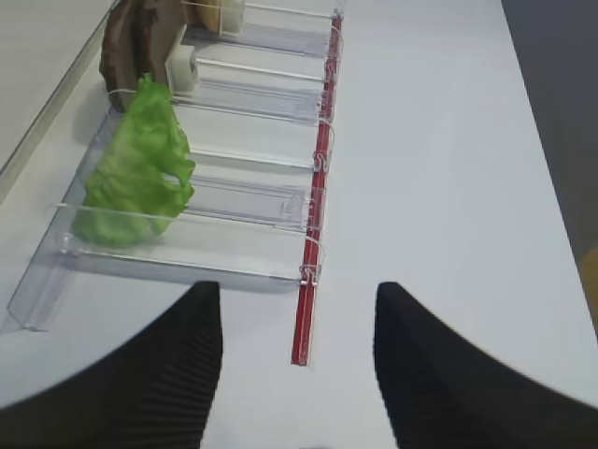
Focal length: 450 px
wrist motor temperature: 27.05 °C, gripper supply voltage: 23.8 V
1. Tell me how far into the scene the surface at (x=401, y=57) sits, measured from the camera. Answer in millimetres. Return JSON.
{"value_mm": 492}
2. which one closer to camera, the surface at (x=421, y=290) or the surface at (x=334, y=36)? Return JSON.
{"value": "surface at (x=421, y=290)"}
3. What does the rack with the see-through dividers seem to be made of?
Clear plastic
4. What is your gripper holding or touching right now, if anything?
Nothing
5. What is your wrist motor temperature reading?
27.05 °C
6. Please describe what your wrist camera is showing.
Two dark gripper fingers are above a white surface, with a clear divided rack that has a dark red strip along one side and holds a frilly green leaf and some brown and whitish items.
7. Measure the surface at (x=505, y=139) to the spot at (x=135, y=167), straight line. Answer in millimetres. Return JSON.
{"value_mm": 331}
